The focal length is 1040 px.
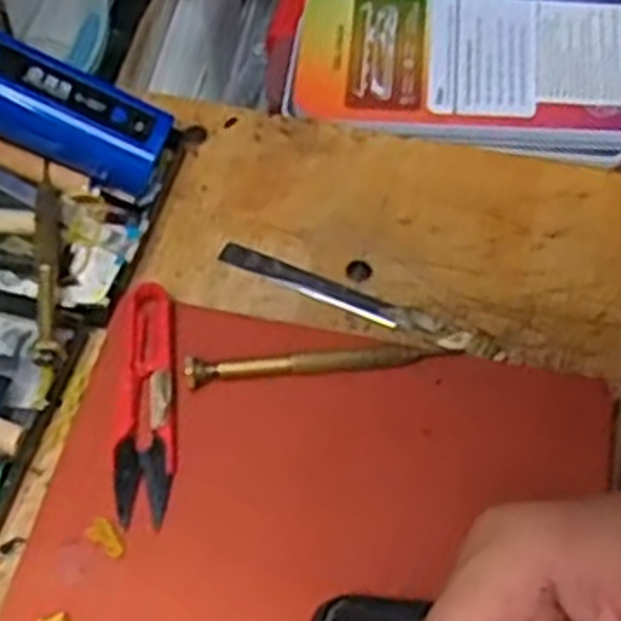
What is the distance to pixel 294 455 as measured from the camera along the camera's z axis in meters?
0.394

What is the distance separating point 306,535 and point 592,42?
303mm

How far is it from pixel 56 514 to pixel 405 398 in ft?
0.455

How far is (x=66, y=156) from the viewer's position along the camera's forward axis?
0.456m

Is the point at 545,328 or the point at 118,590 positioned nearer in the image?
the point at 118,590

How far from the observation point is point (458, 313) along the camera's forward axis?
0.438 metres

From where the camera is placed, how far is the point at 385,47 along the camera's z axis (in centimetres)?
53.7

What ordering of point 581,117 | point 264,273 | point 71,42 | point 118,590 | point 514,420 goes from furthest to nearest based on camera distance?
point 71,42 > point 581,117 > point 264,273 > point 514,420 > point 118,590

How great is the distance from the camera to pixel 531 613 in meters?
0.241

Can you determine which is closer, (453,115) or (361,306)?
(361,306)

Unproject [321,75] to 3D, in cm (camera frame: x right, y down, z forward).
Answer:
(0.6, -11.7, 52.8)

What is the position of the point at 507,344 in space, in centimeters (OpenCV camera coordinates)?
(8.1, 1.4, 43.0)

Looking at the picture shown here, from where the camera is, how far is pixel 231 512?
382 mm

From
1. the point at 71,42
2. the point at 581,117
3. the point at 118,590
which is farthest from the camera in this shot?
the point at 71,42

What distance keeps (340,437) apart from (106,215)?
148mm

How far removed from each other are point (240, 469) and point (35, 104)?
176 mm

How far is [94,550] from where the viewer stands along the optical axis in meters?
0.369

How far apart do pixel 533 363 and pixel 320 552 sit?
0.121m

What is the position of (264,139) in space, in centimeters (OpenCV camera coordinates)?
(-2.1, -7.9, 49.3)

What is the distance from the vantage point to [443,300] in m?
0.442

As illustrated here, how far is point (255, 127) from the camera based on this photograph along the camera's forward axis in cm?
49.7

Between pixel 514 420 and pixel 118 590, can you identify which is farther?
pixel 514 420
